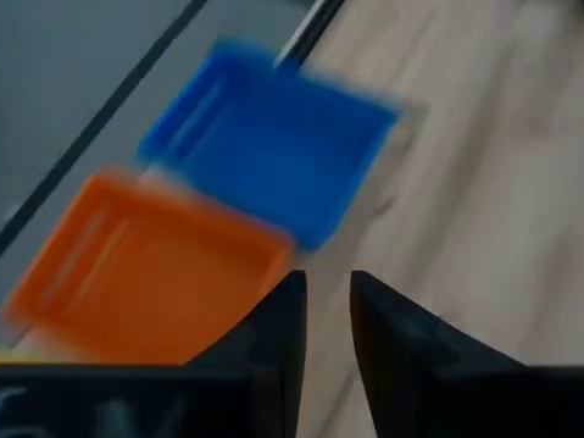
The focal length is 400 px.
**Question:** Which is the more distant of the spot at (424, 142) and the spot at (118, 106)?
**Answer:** spot at (118, 106)

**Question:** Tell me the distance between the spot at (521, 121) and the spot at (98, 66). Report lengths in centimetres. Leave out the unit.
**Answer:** 175.4

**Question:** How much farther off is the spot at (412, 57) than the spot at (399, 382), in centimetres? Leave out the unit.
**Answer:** 47.7

